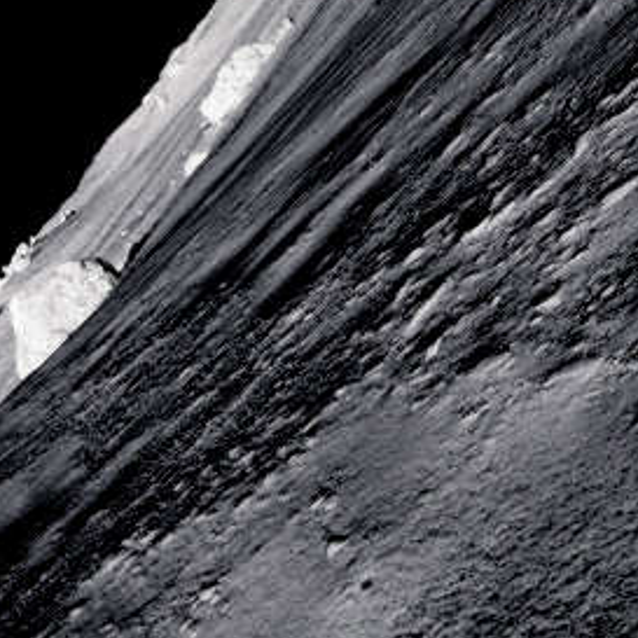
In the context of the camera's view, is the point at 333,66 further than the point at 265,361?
Yes

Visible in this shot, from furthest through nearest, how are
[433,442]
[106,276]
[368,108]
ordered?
[106,276] → [368,108] → [433,442]

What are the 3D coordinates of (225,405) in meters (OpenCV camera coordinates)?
(-0.38, 0.34, 2.94)

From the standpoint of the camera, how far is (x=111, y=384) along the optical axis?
5703mm

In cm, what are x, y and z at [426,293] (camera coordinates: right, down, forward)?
(28, -7, 225)

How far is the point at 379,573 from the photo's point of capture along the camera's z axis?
52.5 inches

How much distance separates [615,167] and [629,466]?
3.32 feet

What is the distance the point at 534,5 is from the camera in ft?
13.4

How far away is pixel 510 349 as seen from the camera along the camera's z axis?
166 centimetres

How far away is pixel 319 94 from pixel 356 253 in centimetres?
946

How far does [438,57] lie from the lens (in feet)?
17.5

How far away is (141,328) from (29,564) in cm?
364

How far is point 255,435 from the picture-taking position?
237 centimetres

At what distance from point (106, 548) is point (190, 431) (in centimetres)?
64

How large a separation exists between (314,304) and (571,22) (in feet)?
4.91

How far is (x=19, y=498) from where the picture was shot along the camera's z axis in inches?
186

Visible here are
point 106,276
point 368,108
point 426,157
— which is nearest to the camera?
point 426,157

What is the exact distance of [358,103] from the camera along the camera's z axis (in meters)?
6.78

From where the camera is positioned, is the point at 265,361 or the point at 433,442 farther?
the point at 265,361

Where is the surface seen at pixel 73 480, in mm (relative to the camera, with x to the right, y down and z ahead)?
(-1401, 919, 4036)

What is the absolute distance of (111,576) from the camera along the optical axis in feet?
7.37

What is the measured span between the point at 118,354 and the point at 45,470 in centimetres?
184

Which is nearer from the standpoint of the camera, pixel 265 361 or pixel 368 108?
pixel 265 361
